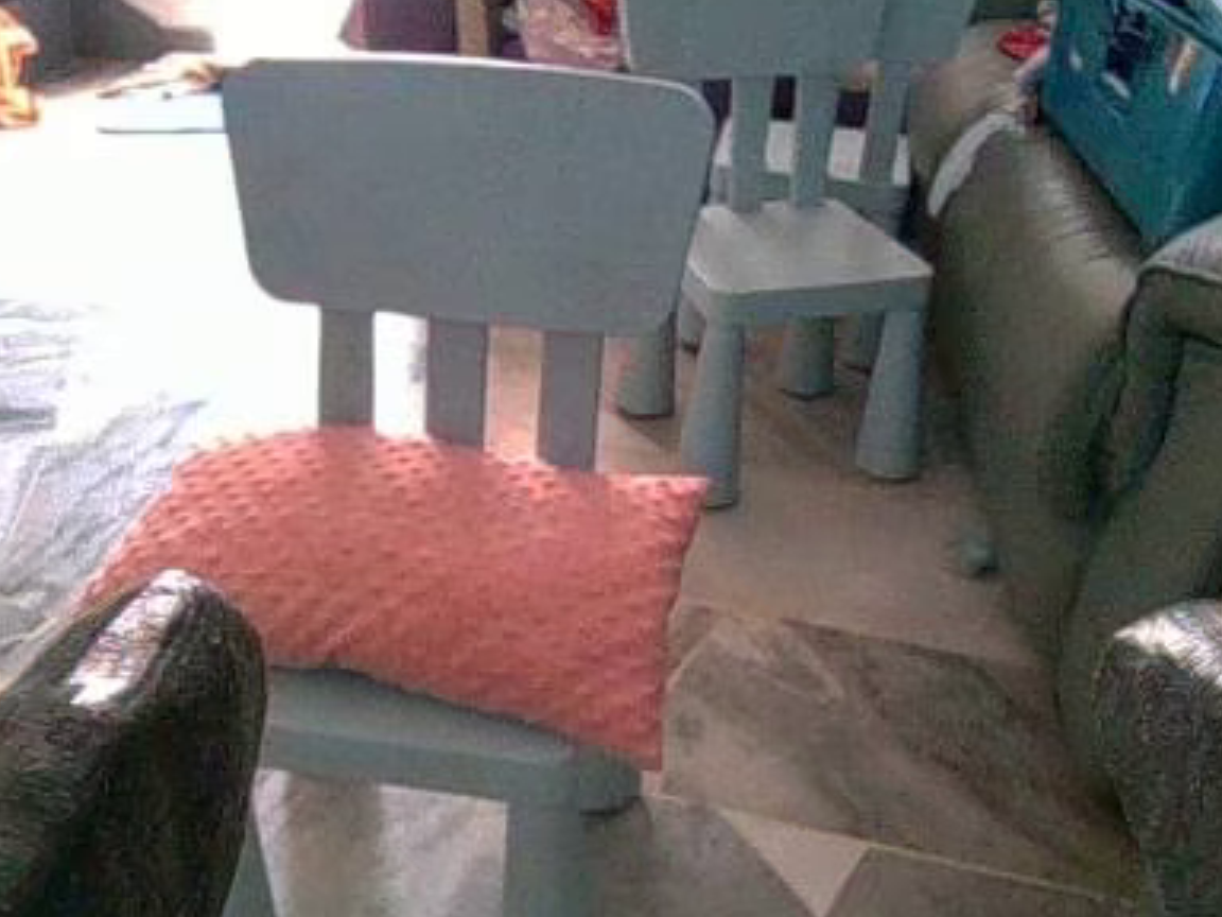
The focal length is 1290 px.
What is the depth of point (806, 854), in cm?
116.8
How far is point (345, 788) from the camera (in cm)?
122.1
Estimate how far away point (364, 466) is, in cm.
97.3
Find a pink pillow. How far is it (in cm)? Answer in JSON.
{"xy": [475, 581], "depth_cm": 86.8}
